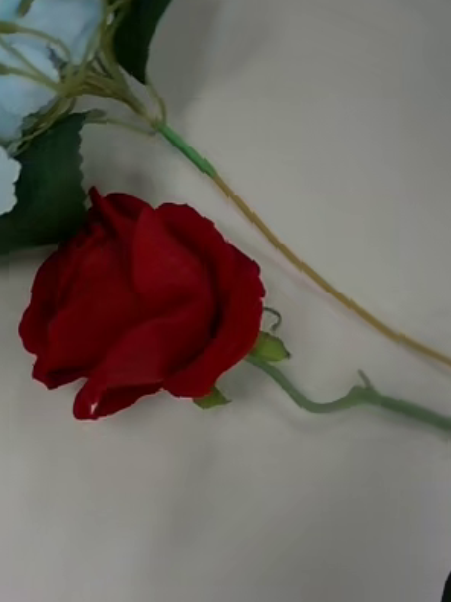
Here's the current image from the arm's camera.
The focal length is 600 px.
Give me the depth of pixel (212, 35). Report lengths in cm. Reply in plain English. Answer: Pixel (212, 35) is at a depth of 28.9 centimetres.
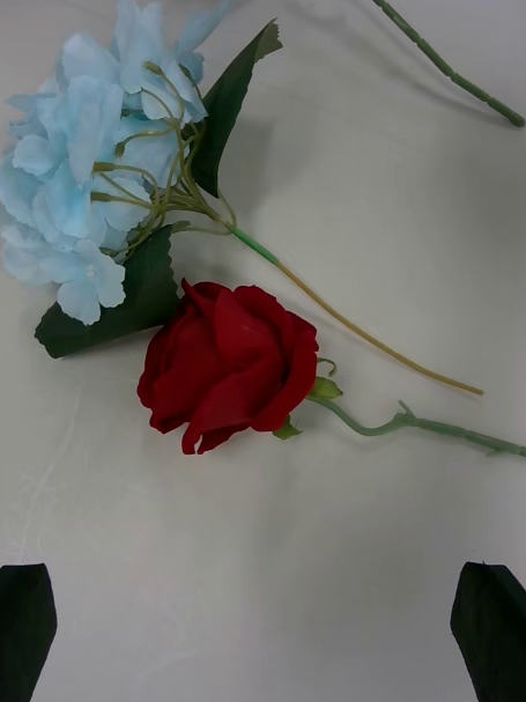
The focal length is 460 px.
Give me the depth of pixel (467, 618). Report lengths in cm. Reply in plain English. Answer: Pixel (467, 618) is at a depth of 9.8 centimetres.
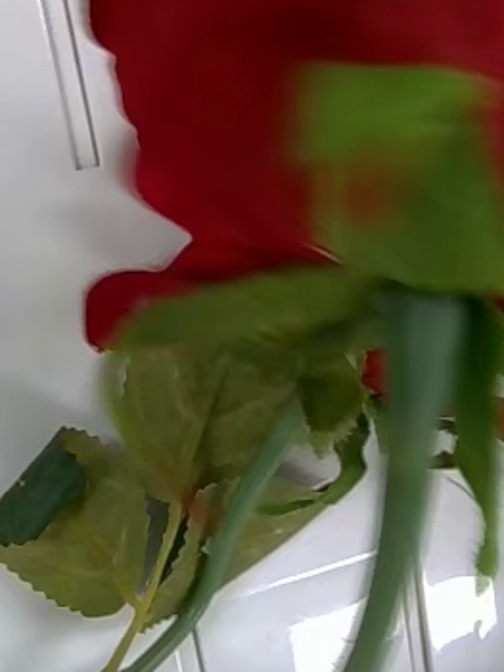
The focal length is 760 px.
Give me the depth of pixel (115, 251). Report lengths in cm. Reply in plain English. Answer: Pixel (115, 251) is at a depth of 16.4 centimetres.
